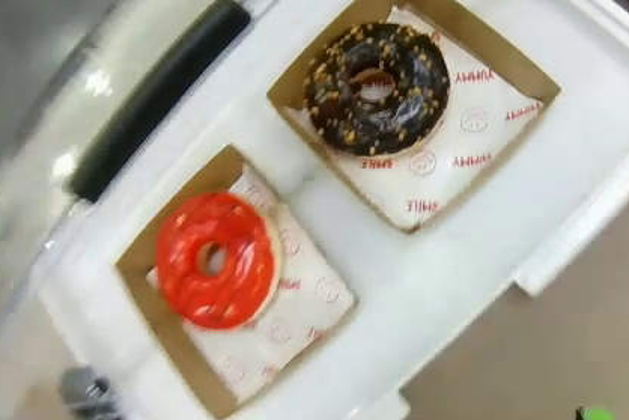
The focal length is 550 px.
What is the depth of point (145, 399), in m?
0.379
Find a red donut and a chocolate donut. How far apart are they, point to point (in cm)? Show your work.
Red donut: at (215, 220), depth: about 34.5 cm
Chocolate donut: at (382, 54), depth: about 32.3 cm
Gap across the image: about 14.9 cm
Depth gap = 34.5 - 32.3 = 2.2 cm
Straight-line distance = sqrt(gap across the image^2 + depth gap^2) = sqrt(14.9^2 + 2.2^2) = 15.1 cm
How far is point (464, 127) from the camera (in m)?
0.333
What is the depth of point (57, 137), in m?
0.195
